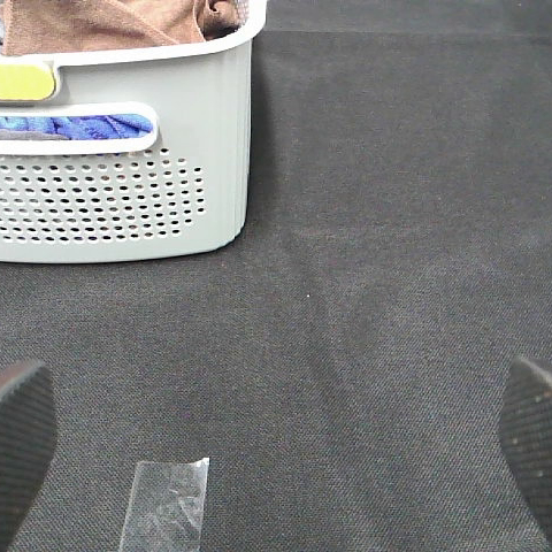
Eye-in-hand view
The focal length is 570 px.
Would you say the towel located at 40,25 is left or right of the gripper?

Pretty sure it's left.

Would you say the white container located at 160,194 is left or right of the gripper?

Pretty sure it's left.

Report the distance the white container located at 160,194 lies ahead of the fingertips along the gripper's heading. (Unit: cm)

That'd be 29.4 centimetres.

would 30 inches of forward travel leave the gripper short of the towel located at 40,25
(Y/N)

N

